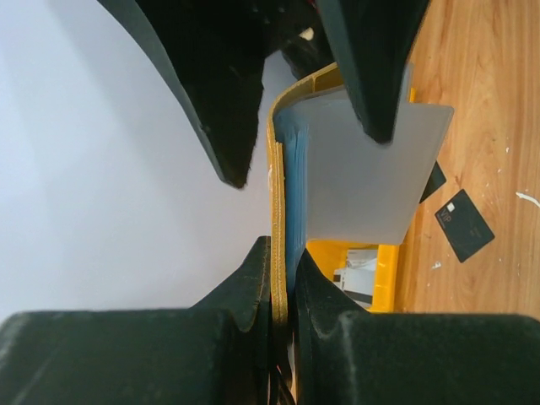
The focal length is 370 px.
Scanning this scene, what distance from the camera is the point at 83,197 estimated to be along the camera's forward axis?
2.492ft

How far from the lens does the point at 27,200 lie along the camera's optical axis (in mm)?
722

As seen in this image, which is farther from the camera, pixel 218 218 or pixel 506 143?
pixel 218 218

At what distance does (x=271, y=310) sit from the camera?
8.7 cm

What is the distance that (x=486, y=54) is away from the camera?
48.8cm

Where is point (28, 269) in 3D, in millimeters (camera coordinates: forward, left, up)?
(707, 457, -127)

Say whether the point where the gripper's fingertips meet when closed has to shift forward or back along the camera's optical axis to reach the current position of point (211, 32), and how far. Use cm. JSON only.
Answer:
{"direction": "forward", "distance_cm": 1.8}

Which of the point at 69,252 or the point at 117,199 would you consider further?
the point at 117,199

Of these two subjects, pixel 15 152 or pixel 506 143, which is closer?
pixel 506 143

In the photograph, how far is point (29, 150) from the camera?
2.414ft

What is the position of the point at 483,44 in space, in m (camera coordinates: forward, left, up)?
(0.498, -0.302, 0.224)

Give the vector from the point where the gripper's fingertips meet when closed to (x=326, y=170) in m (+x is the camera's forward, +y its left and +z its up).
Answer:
(0.007, -0.017, 0.034)

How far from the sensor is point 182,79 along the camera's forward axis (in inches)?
5.98

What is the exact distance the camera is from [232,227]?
871 mm

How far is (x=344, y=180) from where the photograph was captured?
0.16 m

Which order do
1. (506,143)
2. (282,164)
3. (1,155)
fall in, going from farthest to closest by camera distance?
(1,155) > (506,143) > (282,164)

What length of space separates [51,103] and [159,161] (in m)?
0.24

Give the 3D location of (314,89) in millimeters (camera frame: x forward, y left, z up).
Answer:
(141, -17, 44)

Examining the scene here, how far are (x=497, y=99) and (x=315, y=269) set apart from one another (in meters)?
0.47

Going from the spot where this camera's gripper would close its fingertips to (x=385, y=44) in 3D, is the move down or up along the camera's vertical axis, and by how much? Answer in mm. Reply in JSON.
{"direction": "up", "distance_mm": 68}

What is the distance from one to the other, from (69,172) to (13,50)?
267 millimetres

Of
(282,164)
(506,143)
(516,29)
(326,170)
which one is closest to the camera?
(282,164)

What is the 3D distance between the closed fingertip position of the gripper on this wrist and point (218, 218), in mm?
726

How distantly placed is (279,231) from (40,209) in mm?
770

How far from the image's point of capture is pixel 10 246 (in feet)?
2.30

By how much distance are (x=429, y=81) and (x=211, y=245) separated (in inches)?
22.03

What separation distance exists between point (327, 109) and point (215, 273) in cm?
74.2
